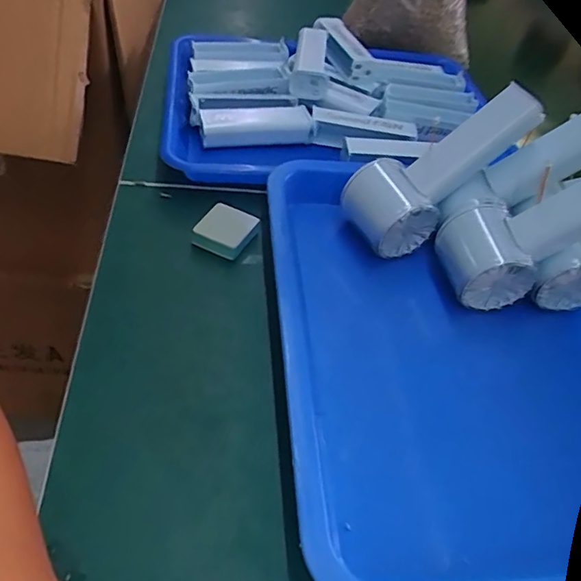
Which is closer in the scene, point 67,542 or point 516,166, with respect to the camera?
point 67,542

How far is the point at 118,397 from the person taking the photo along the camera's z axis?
1.019 feet

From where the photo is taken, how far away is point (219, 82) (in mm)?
505

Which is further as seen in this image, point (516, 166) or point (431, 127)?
point (431, 127)

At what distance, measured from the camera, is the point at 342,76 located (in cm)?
55.9

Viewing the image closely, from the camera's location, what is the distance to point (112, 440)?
11.49 inches

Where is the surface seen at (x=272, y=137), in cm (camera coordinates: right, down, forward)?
(-1.7, -14.1, 48.2)

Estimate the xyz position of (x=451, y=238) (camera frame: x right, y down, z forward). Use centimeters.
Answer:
(12.1, -3.9, 39.3)

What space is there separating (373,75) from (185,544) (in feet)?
1.554

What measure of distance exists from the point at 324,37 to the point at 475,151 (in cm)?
29.4

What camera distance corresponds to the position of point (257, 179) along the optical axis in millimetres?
436

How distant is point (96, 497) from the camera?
27.0 cm

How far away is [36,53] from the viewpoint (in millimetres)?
470

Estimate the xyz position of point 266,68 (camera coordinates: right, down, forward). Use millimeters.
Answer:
(-25, -231, 546)

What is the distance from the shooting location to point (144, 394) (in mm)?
314

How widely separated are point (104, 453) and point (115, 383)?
0.046 metres

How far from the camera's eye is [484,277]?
1.177 ft

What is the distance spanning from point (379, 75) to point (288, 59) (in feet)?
0.327

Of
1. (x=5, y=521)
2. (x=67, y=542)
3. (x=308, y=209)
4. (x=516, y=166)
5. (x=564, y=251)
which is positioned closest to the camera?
(x=5, y=521)

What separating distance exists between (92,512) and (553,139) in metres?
0.395

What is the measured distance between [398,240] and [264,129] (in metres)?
0.173

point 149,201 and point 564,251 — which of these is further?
point 149,201

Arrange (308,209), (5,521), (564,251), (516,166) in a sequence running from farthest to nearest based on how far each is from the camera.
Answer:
(308,209) → (516,166) → (564,251) → (5,521)
